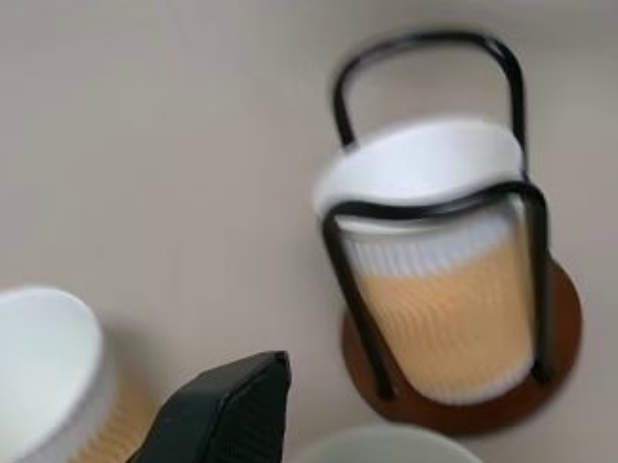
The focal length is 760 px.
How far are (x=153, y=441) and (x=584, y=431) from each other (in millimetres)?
236

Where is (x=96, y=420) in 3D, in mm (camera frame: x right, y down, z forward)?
(-67, 60, 243)

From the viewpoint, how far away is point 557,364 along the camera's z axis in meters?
0.281

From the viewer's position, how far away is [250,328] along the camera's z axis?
1.095ft

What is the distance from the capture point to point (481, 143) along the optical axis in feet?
0.794

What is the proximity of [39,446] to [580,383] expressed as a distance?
0.194 metres

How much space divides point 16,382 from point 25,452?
5.0 centimetres

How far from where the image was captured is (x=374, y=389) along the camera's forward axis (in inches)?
11.22

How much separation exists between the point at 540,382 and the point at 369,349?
0.073 meters

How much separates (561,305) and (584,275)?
2.4 cm

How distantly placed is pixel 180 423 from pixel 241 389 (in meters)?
0.010

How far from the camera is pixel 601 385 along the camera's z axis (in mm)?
281

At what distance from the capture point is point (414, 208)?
0.687 ft

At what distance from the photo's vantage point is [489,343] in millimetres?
244

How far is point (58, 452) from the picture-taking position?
9.33 inches

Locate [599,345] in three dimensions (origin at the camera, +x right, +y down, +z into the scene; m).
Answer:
(0.117, 0.046, 0.291)

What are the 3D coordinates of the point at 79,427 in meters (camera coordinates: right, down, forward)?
(-0.071, 0.061, 0.238)

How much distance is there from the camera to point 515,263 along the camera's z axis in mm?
228
